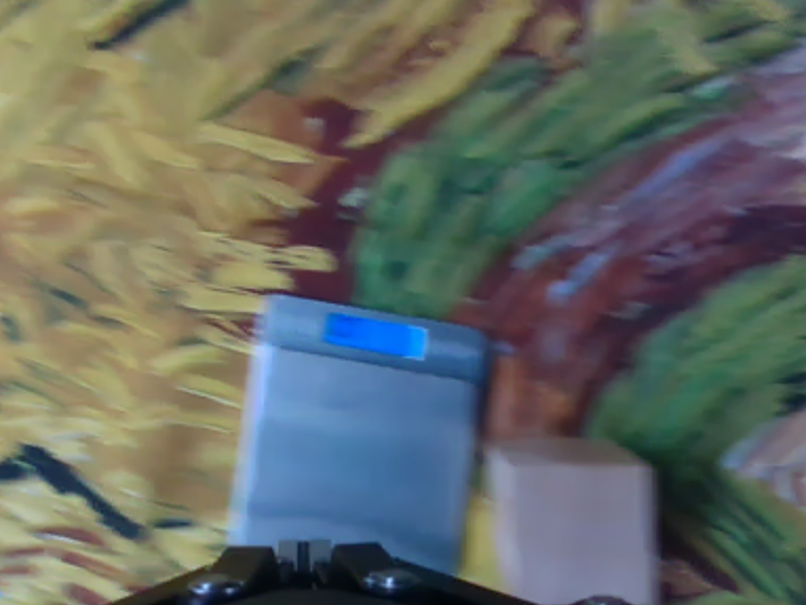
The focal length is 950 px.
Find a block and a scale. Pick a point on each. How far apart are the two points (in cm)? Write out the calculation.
Block: pixel (574, 485), depth ~ 39.1 cm
Scale: pixel (363, 410), depth ~ 43.7 cm
Gap across the image ~ 8.8 cm
Depth gap = 43.7 - 39.1 = 4.6 cm
Straight-line distance = sqrt(gap across the image**2 + depth gap**2) = sqrt(8.8**2 + 4.6**2) = 9.9 cm
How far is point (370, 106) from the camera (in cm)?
44.5
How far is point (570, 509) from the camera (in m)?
0.391
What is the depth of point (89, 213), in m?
0.453
